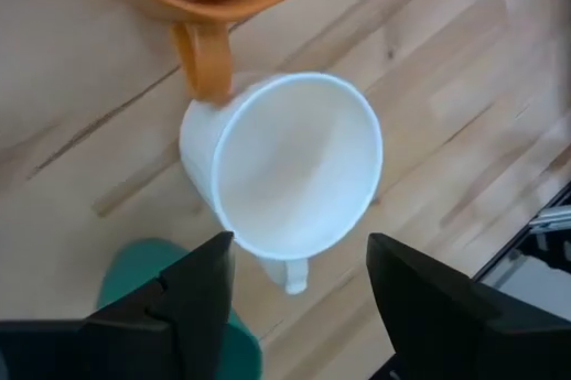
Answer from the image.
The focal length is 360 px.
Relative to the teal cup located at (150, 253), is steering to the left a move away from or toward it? toward
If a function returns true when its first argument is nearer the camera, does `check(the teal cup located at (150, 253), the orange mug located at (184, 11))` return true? no
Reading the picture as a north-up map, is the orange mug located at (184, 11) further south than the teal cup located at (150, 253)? no
